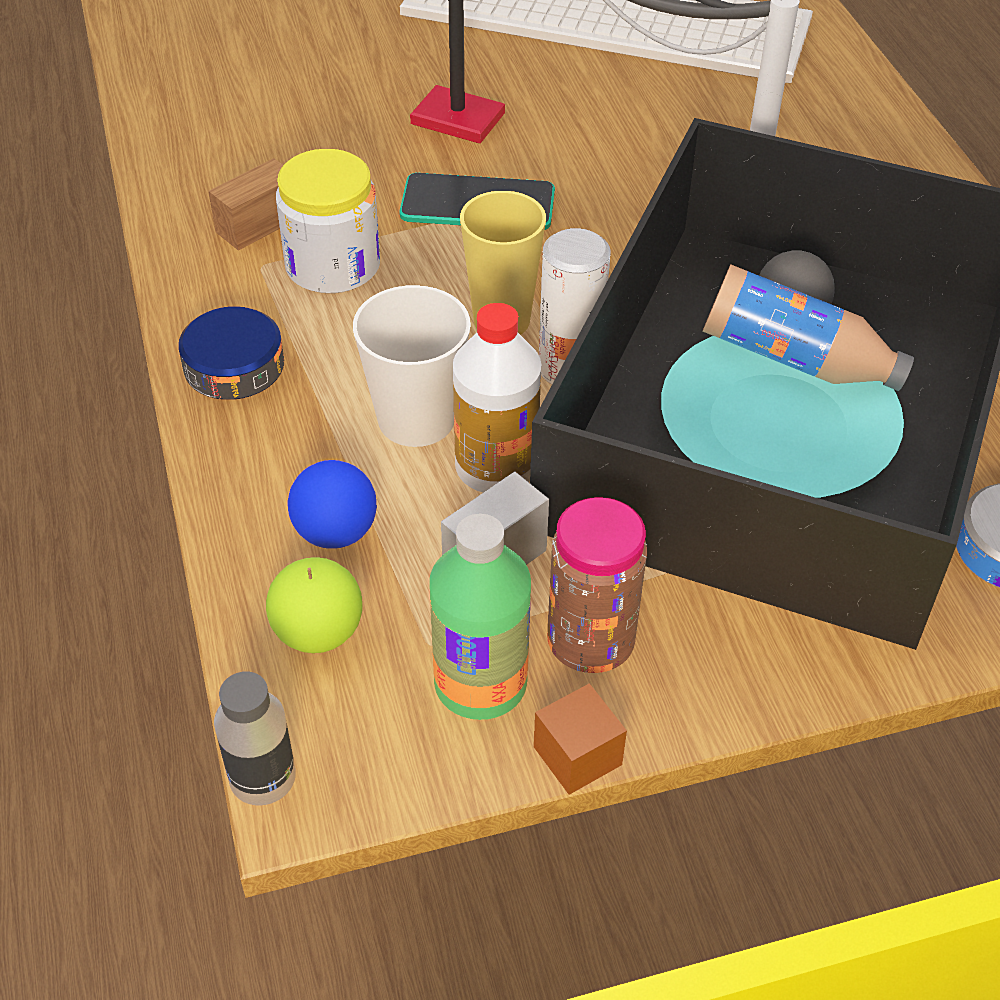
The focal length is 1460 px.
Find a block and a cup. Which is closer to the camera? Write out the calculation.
Block: at (247, 205), depth ≈ 131.6 cm
Cup: at (411, 336), depth ≈ 118.0 cm
Comparison: 118.0 < 131.6
Closer: cup
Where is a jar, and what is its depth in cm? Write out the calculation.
Location: (596, 584)
Edge pixels: (550, 582), (641, 588)
Apparent size = √((641 − 550)² + (588 − 582)²) = 91 px
Actual size ≈ 6.1 cm
Depth = focal length × actual size ÷ apparent size = 1460 × 6.1 ÷ 91 = 97.9 cm
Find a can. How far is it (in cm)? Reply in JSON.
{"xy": [568, 292], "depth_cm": 114.0}
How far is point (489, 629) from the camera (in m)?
0.93
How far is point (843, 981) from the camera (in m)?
0.79
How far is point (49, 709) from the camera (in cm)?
212.5
